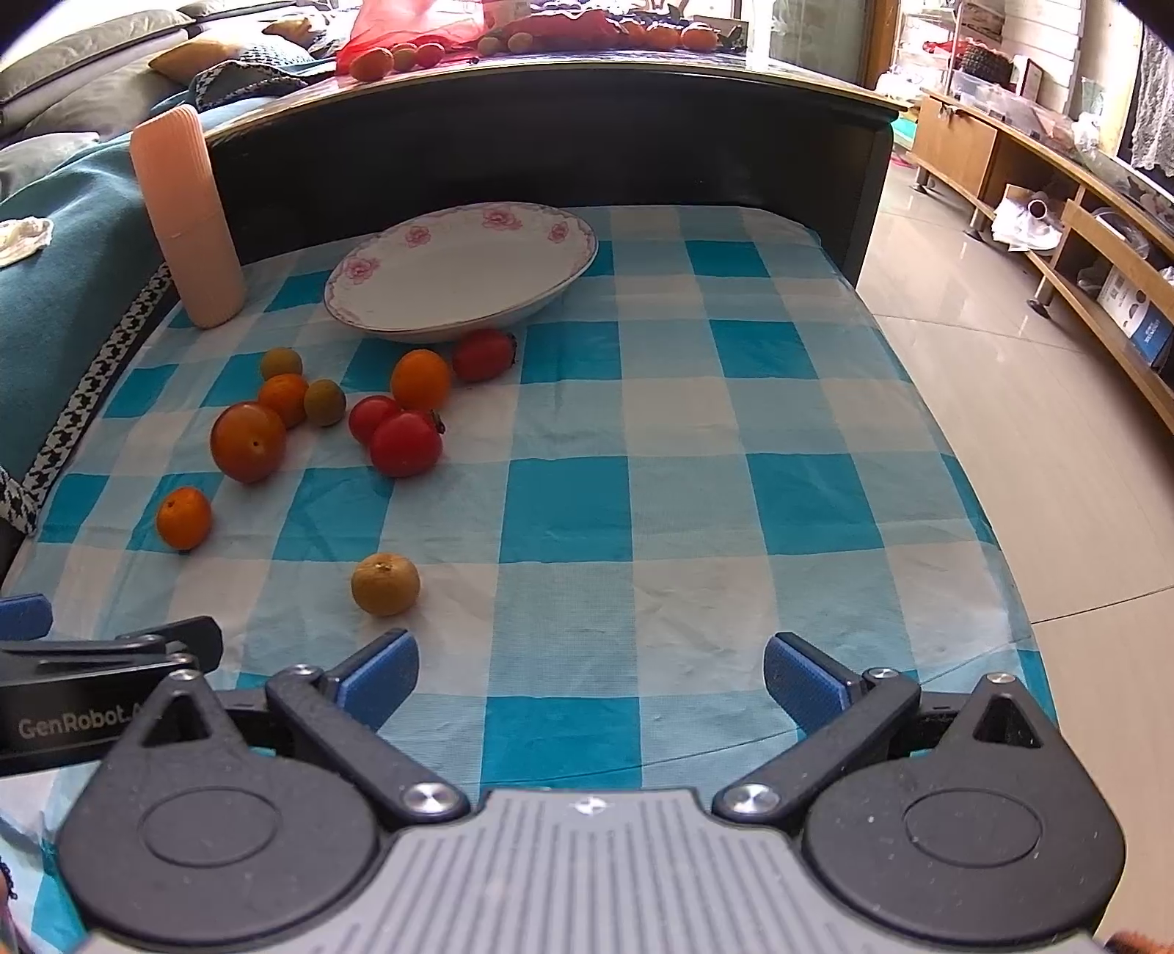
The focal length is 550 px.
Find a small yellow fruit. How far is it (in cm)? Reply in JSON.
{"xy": [385, 584], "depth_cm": 20.0}
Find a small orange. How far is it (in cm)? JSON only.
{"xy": [185, 511], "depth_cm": 21.9}
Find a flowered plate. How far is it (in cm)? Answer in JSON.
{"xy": [438, 276], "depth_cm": 36.0}
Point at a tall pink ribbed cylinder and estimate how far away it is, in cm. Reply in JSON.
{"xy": [181, 170], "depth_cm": 25.2}
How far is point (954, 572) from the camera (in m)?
0.211
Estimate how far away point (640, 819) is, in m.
0.054
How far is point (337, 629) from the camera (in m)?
0.207
